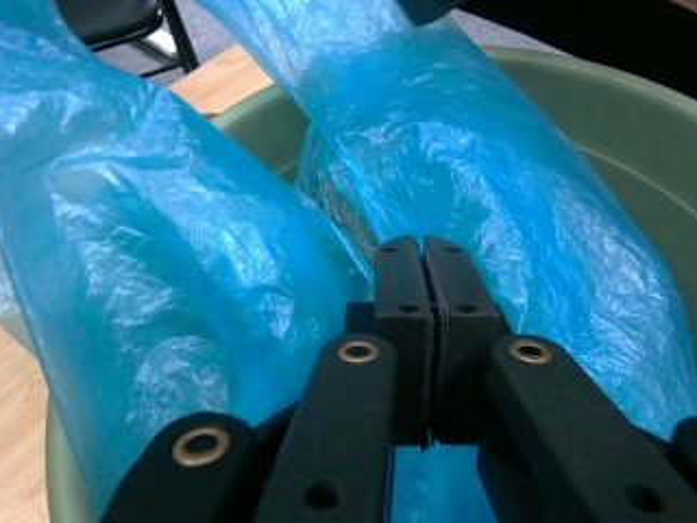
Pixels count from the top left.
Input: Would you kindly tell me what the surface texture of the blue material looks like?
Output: Crinkled and shiny
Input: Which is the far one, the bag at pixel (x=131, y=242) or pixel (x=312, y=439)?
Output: Farther: the bag at pixel (x=131, y=242)
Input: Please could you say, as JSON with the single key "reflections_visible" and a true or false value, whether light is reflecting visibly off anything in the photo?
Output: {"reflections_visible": true}
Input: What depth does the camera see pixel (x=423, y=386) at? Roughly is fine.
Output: Approximately 0.08 m.
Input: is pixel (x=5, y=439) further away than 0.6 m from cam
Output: No.
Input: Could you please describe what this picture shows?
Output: A black gripper with its jaws together is in front of crinkled, translucent blue plastic in a round green container, with a wood-look surface and part of a black chair behind.
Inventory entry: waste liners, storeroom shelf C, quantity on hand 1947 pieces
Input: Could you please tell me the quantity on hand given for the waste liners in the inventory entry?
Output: The quantity on hand is 1947 pieces.
